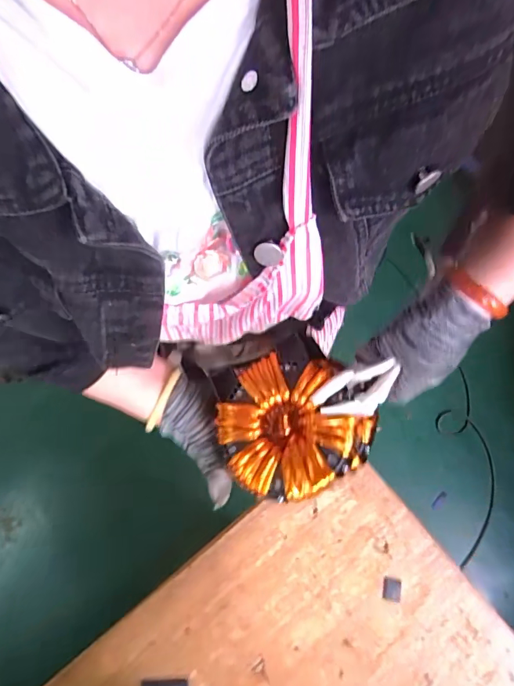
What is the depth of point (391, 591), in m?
0.60
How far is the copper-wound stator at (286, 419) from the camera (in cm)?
41.6
